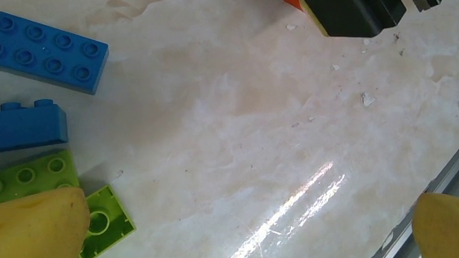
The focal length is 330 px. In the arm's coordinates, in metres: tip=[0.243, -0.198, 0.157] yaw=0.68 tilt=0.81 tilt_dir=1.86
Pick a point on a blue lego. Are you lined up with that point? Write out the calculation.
Blue lego: pixel (25, 47)
Going straight down, the gripper lands at: (171, 191)
Gap right in the image ≈ -0.096 m
Gap up in the image ≈ 0.082 m
Image right, in the arm's axes = (cos(yaw), sin(yaw)) = (cos(0.68), sin(0.68)) = (0.778, 0.629)
Image up, in the arm's axes = (-sin(yaw), cos(yaw)) = (-0.629, 0.778)
Move = gap right × image right + gap up × image up = -0.096 × (0.778, 0.629) + 0.082 × (-0.629, 0.778) = (-0.126, 0.003) m
New position = tip + move = (0.243, -0.198) + (-0.126, 0.003) = (0.117, -0.195) m
Distance to move = √((-0.126)² + 0.003²) = 0.126 m
Lined up (within 0.02 m)? 0.126 ≥ 0.02, so no
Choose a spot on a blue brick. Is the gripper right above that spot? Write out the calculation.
Blue brick: pixel (16, 126)
Going straight down, the gripper lands at: (171, 191)
Gap right in the image ≈ -0.089 m
Gap up in the image ≈ 0.033 m
Image right, in the arm's axes = (cos(yaw), sin(yaw)) = (cos(0.68), sin(0.68)) = (0.778, 0.629)
Image up, in the arm's axes = (-sin(yaw), cos(yaw)) = (-0.629, 0.778)
Move = gap right × image right + gap up × image up = -0.089 × (0.778, 0.629) + 0.033 × (-0.629, 0.778) = (-0.090, -0.030) m
New position = tip + move = (0.243, -0.198) + (-0.090, -0.030) = (0.153, -0.228) m
Distance to move = √((-0.090)² + (-0.030)²) = 0.095 m
Lined up (within 0.02 m)? 0.095 ≥ 0.02, so no
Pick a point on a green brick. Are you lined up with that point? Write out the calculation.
Green brick: pixel (110, 224)
Going straight down, the gripper lands at: (171, 191)
Gap right in the image ≈ -0.036 m
Gap up in the image ≈ -0.018 m
Image right, in the arm's axes = (cos(yaw), sin(yaw)) = (cos(0.68), sin(0.68)) = (0.778, 0.629)
Image up, in the arm's axes = (-sin(yaw), cos(yaw)) = (-0.629, 0.778)
Move = gap right × image right + gap up × image up = -0.036 × (0.778, 0.629) + (-0.018) × (-0.629, 0.778) = (-0.017, -0.037) m
New position = tip + move = (0.243, -0.198) + (-0.017, -0.037) = (0.226, -0.235) m
Distance to move = √((-0.017)² + (-0.037)²) = 0.041 m
Lined up (within 0.02 m)? 0.041 ≥ 0.02, so no
